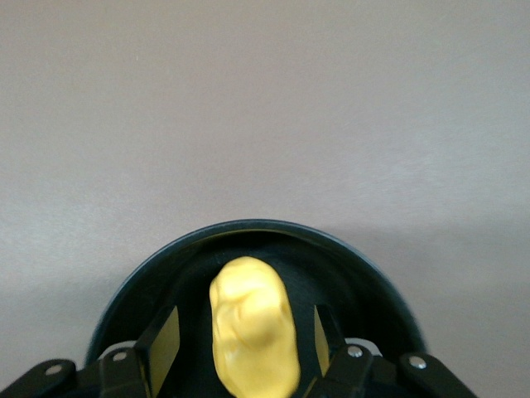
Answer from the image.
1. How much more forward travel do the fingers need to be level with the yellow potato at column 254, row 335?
about 2 cm
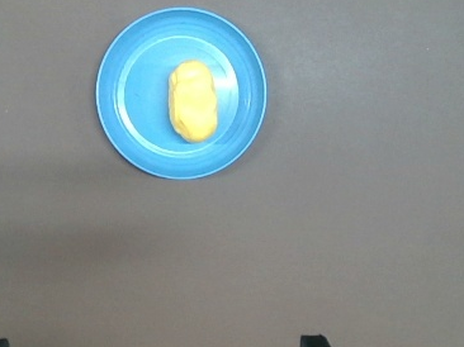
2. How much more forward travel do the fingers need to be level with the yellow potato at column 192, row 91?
about 39 cm
